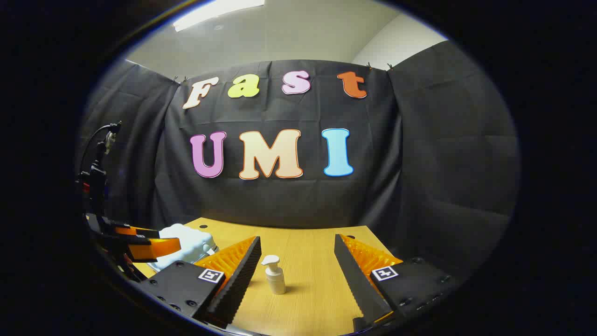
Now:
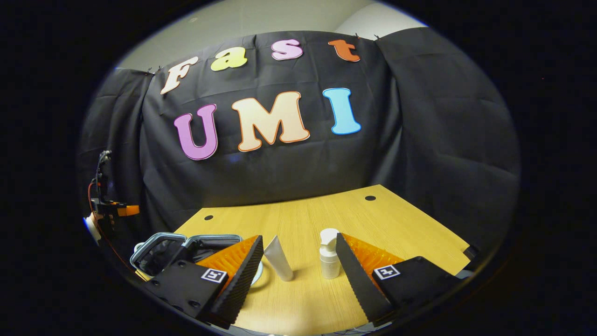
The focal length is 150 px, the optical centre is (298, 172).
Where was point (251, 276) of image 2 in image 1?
on the gripper
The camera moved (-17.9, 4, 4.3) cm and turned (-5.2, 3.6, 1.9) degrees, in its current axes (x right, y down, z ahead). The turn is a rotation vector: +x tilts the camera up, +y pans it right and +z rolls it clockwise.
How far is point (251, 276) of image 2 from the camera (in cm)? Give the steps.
Same point in image 1: it moves with the camera, so can't triangulate
Depth by eye ~ 8.8 cm
